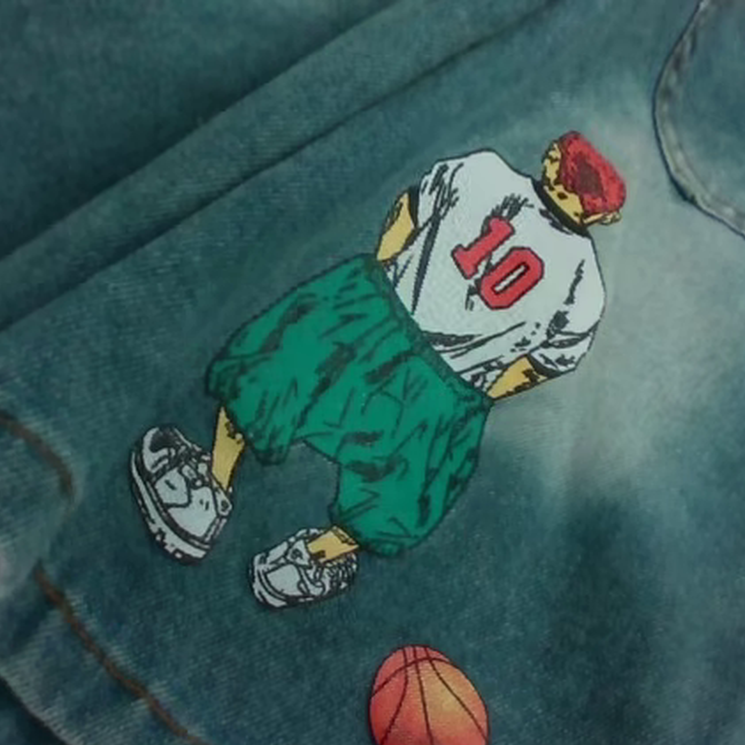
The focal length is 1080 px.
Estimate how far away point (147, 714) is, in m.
0.180
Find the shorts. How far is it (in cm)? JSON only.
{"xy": [333, 372], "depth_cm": 22.1}
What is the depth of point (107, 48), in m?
0.226
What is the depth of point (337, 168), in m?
0.202
